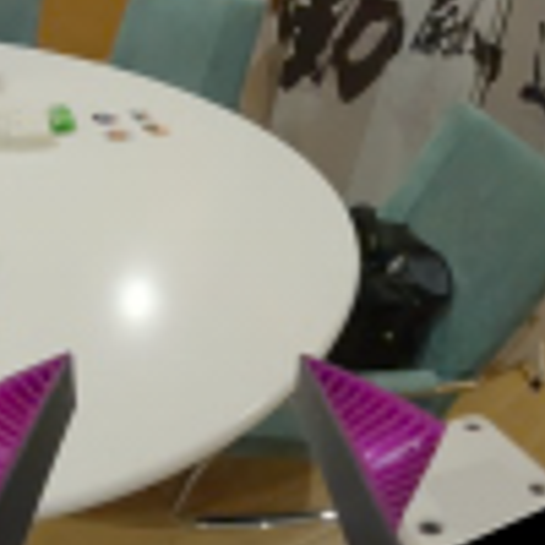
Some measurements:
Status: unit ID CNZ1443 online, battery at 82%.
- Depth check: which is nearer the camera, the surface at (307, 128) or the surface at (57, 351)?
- The surface at (57, 351) is the nearer one.
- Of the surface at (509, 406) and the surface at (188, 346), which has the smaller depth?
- The surface at (188, 346), it seems.
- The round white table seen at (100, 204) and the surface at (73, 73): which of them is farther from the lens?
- The surface at (73, 73).
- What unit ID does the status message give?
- The unit ID is CNZ1443.
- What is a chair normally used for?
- A chair is normally used for sitting on.
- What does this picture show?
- It shows a gripper's two jaws with purple ridged inner surfaces in front of a rounded white table, with teal chairs around it.
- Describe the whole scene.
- A white table with a curved edge fills much of the view, with a green object and a few small items near its far side. Teal chairs stand around it, one holding a black bag-like item, and the pale wall behind has dark brush-style markings. Two gripper jaws with purple ridged surfaces reach in from the bottom.
